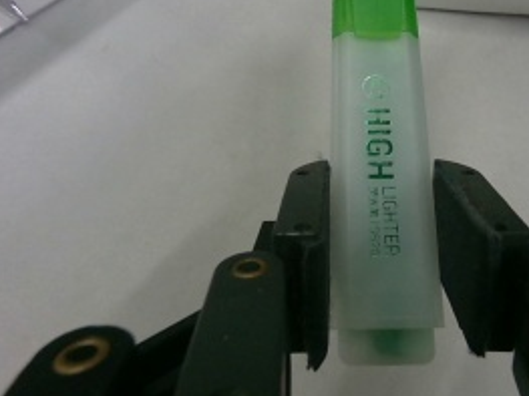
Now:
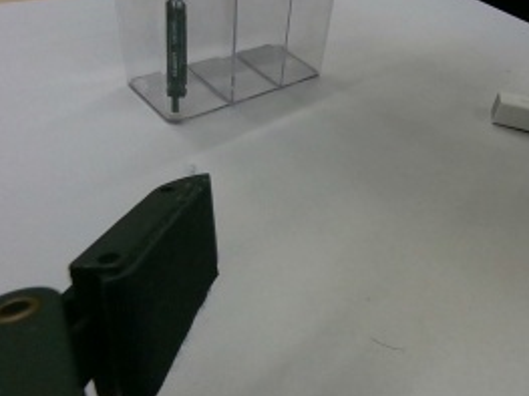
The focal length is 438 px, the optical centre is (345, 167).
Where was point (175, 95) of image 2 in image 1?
out of view
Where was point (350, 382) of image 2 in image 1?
out of view
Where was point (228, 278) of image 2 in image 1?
out of view
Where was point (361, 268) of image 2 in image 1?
hidden
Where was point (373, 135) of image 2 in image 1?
[186, 81]
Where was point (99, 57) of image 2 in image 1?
out of view
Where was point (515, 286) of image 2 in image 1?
hidden
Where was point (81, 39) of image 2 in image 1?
out of view
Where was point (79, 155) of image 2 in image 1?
out of view
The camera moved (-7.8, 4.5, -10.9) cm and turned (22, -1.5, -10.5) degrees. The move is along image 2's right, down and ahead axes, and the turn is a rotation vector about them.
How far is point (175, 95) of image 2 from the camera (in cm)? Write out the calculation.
In image 1: out of view, so can't triangulate
Estimated depth ~ 25.1 cm
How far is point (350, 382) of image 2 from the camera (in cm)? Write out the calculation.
In image 1: out of view, so can't triangulate
Estimated depth ~ 16.4 cm
